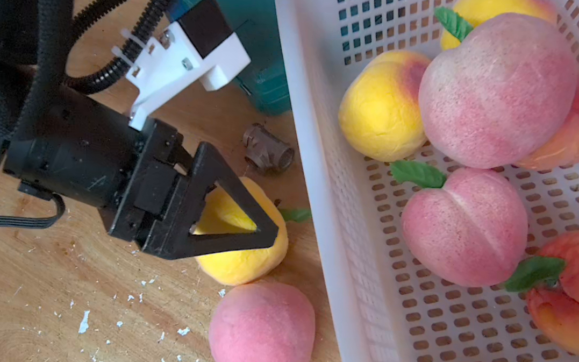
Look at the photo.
1. please estimate depth for the surface at (11, 235)
A rough figure will do.
Around 39 centimetres.
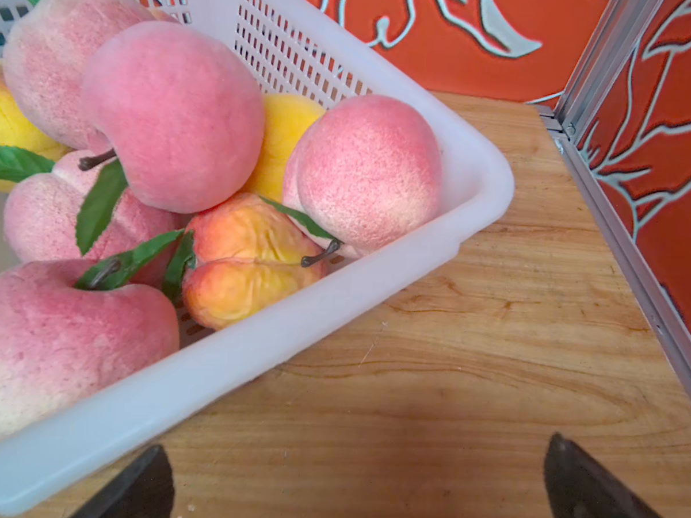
2. please estimate depth for the surface at (71, 459)
A rough figure will do.
Around 9 centimetres.
